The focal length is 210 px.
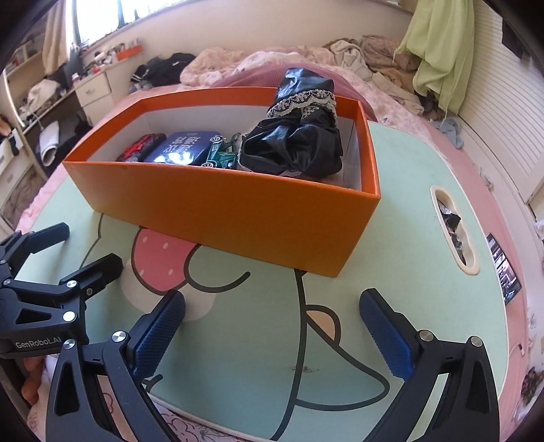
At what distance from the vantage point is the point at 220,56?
664 mm

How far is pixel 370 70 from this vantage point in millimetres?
620

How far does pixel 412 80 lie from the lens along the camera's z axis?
1.750 ft
